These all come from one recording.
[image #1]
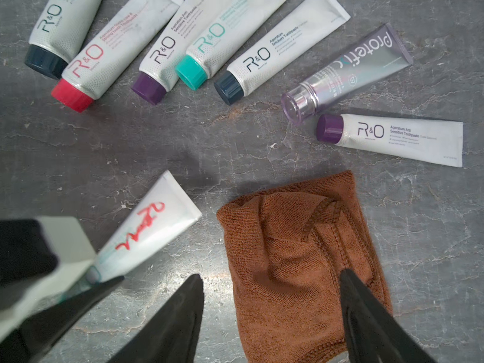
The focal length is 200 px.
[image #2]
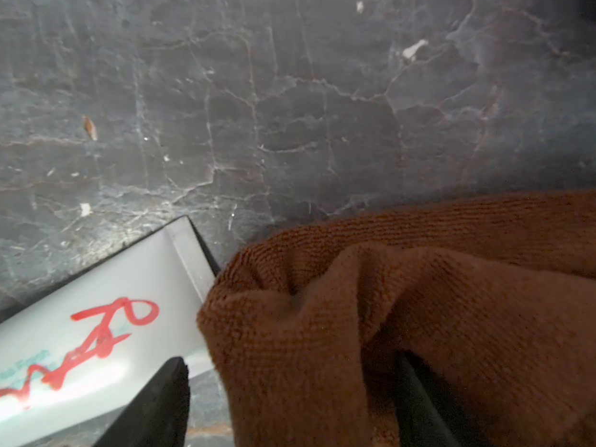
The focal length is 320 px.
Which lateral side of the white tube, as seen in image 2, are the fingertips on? Right.
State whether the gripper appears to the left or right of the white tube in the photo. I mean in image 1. Left.
